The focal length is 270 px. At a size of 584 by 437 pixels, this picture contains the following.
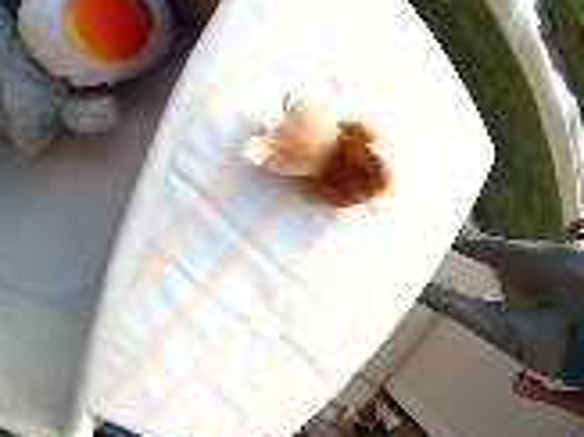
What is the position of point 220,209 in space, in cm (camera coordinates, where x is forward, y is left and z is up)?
(26.8, 7.3, 0.8)

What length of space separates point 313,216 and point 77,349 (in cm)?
27.2

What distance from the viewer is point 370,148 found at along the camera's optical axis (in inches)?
9.57

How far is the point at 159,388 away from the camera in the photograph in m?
0.282

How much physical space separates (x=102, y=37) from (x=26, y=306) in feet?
0.827

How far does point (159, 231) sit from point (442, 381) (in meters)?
1.791

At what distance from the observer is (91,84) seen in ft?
0.501

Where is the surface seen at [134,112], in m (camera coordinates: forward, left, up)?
(0.205, 0.141, 0.095)

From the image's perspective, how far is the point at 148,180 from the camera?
94 millimetres

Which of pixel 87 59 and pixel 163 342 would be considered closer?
pixel 87 59

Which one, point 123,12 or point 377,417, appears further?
point 377,417

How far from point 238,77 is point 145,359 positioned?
33.4 cm

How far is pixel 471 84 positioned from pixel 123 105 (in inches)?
75.66

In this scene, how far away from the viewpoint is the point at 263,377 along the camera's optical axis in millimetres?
333

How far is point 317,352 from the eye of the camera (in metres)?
0.358

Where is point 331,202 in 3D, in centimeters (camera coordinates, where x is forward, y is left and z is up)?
(27.7, -4.0, 1.6)

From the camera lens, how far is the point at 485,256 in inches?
42.62

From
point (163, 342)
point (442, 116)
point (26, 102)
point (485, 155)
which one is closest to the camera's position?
point (26, 102)

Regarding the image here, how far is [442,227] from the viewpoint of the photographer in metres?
0.411

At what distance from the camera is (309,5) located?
10.27 inches

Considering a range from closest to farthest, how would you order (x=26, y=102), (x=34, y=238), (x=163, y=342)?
(x=26, y=102) < (x=34, y=238) < (x=163, y=342)

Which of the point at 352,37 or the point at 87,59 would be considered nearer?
the point at 87,59

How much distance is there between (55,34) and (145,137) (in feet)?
0.389
